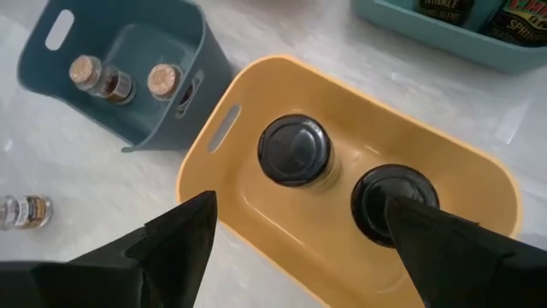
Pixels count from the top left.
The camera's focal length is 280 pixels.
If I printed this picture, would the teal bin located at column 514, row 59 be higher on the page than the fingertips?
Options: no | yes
yes
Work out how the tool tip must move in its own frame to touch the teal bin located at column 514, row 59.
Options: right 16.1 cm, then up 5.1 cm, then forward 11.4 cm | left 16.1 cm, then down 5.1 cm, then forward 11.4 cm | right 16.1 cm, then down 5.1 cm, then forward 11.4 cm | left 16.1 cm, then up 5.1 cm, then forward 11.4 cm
right 16.1 cm, then up 5.1 cm, then forward 11.4 cm
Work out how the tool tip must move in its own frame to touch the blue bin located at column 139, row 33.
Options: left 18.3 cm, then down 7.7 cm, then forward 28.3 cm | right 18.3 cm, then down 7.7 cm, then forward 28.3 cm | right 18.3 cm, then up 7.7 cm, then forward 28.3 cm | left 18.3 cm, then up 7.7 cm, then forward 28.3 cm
left 18.3 cm, then up 7.7 cm, then forward 28.3 cm
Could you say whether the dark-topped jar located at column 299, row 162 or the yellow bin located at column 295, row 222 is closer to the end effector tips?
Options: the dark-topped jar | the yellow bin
the dark-topped jar
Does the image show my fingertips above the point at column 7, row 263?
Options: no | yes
yes
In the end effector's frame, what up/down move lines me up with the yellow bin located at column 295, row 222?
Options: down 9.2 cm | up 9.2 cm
down 9.2 cm
